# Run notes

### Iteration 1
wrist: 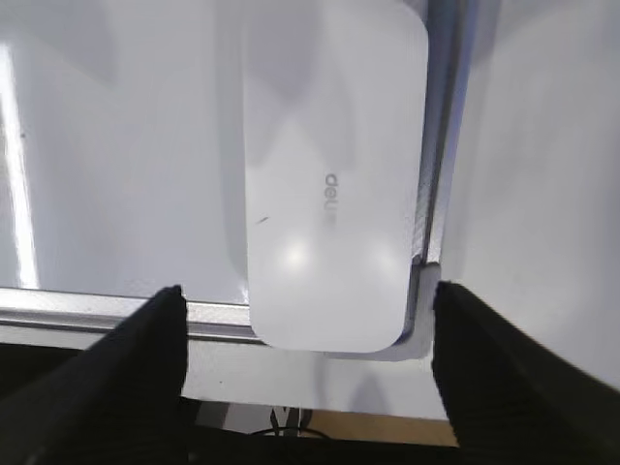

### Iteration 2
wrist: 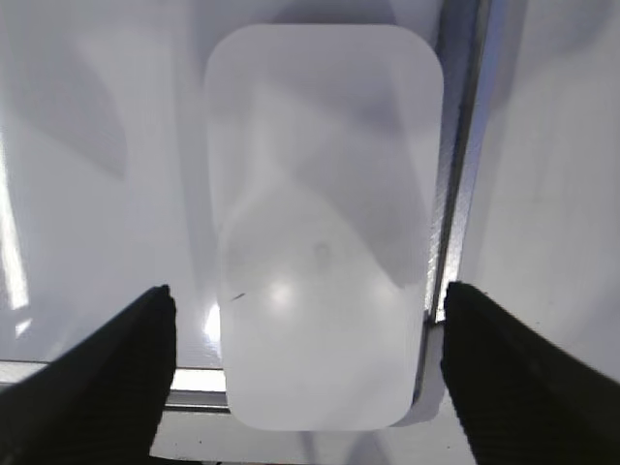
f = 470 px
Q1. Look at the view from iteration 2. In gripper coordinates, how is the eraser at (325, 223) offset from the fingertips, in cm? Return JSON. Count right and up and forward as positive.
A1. {"right_cm": 0.5, "up_cm": 1.8, "forward_cm": 1.7}

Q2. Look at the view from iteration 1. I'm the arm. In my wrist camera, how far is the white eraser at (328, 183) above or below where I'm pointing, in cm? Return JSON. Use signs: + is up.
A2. {"up_cm": 1.5}

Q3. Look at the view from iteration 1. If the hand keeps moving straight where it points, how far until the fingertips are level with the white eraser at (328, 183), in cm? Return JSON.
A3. {"estimate_cm": 5.5}

